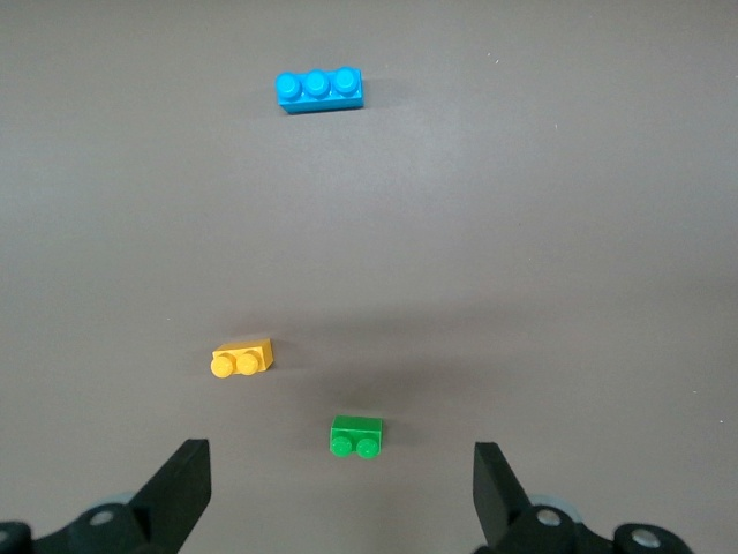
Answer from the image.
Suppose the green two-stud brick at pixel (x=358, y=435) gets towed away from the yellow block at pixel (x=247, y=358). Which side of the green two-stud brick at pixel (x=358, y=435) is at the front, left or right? right
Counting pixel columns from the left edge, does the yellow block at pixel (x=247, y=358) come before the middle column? yes
